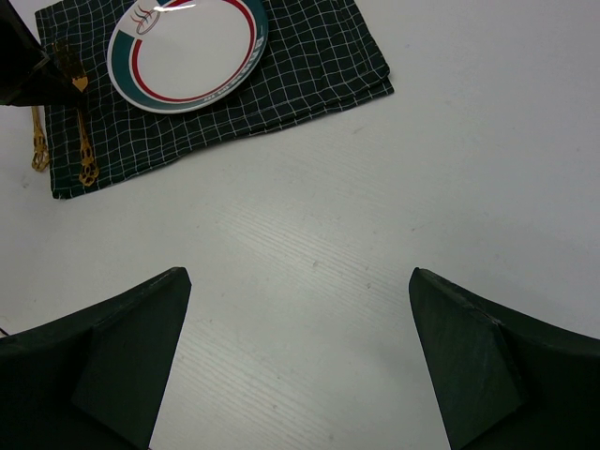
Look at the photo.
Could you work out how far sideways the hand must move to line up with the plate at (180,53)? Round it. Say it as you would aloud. fourteen centimetres left
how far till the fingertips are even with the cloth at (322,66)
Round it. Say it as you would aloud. thirty-two centimetres
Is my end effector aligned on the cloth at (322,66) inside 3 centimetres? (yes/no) no
